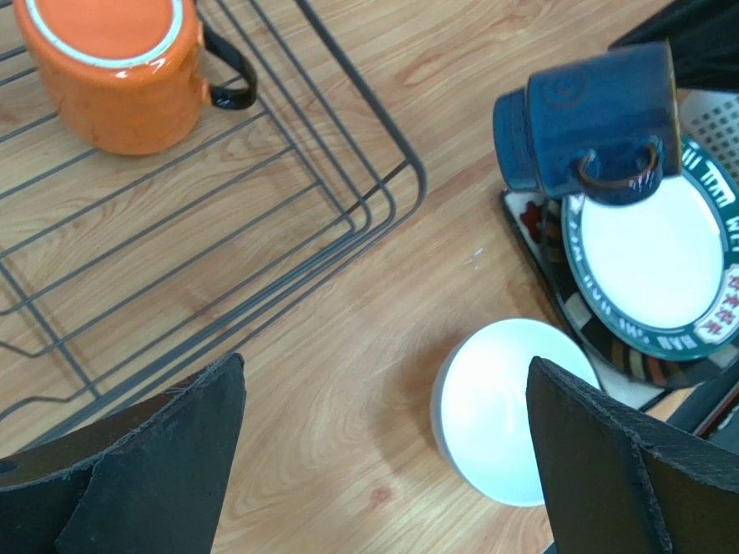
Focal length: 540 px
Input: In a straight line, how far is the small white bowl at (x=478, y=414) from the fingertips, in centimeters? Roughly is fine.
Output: 27
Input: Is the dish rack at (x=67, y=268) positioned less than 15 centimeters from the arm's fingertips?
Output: nope
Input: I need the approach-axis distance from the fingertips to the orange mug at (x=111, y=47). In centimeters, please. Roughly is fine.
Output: 18
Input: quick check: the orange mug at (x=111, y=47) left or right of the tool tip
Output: left
